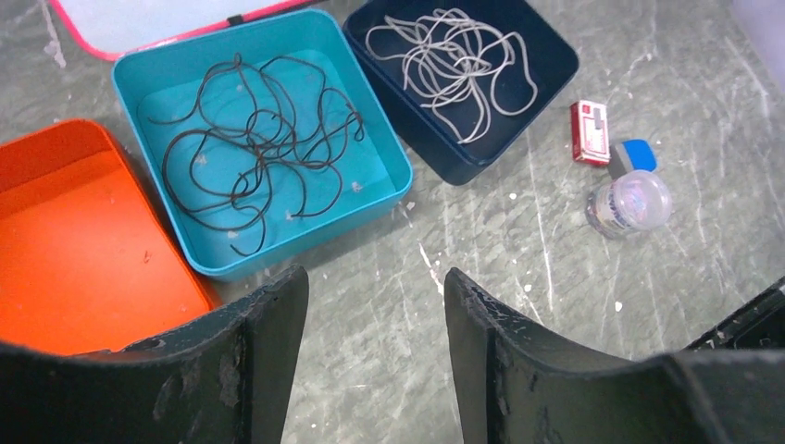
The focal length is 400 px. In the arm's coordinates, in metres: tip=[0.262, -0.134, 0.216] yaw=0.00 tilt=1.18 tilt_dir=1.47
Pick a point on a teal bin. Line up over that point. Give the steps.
Teal bin: pixel (159, 73)
Where the gripper would land: (324, 308)
Gap right in the image ≈ -0.150 m
Gap up in the image ≈ 0.185 m
Image right, in the arm's axes = (cos(yaw), sin(yaw)) = (cos(0.00), sin(0.00)) = (1.000, 0.000)
Image up, in the arm's axes = (-sin(yaw), cos(yaw)) = (0.000, 1.000)
Move = gap right × image right + gap up × image up = -0.150 × (1.000, 0.000) + 0.185 × (0.000, 1.000) = (-0.150, 0.185) m
Target = tip + move = (0.262, -0.134) + (-0.150, 0.185) = (0.112, 0.051) m
Length of the move = √((-0.150)² + 0.185²) = 0.238 m
Lined up before the move (within 0.02 m)? 0.238 ≥ 0.02, so no
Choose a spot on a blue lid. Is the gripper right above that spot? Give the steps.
Blue lid: pixel (639, 150)
Where the gripper would land: (324, 308)
Gap right in the image ≈ 0.337 m
Gap up in the image ≈ 0.181 m
Image right, in the arm's axes = (cos(yaw), sin(yaw)) = (cos(0.00), sin(0.00)) = (1.000, 0.000)
Image up, in the arm's axes = (-sin(yaw), cos(yaw)) = (0.000, 1.000)
Move = gap right × image right + gap up × image up = 0.337 × (1.000, 0.000) + 0.181 × (0.000, 1.000) = (0.337, 0.181) m
Target = tip + move = (0.262, -0.134) + (0.337, 0.181) = (0.599, 0.047) m
Length of the move = √(0.337² + 0.181²) = 0.383 m
Lined up (within 0.02 m)? 0.383 ≥ 0.02, so no
